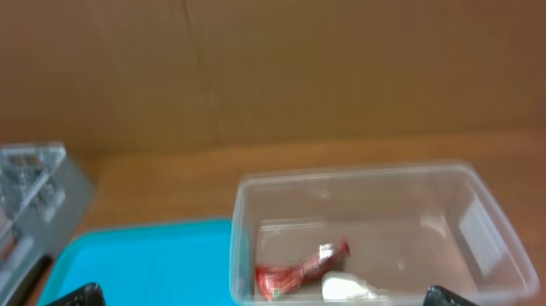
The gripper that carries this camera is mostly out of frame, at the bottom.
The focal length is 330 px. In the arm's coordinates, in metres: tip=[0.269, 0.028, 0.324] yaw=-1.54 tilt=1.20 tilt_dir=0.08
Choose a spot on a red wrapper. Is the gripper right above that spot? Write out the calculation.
Red wrapper: pixel (279, 280)
Spot straight below the gripper: below the picture
Offset right in the picture ~ -0.016 m
Offset up in the picture ~ 0.174 m
Picture right, in the arm's axes = (cos(yaw), sin(yaw)) = (cos(-1.54), sin(-1.54)) = (0.031, -1.000)
Picture up, in the arm's axes = (-sin(yaw), cos(yaw)) = (1.000, 0.031)
Move = offset right * picture right + offset up * picture up = -0.016 * (0.031, -1.000) + 0.174 * (1.000, 0.031) = (0.174, 0.021) m
Target = tip + move = (0.269, 0.028) + (0.174, 0.021) = (0.443, 0.049) m
Distance to move = sqrt(0.174**2 + 0.021**2) = 0.175 m
Lined up (within 0.02 m)? 0.175 >= 0.02, so no
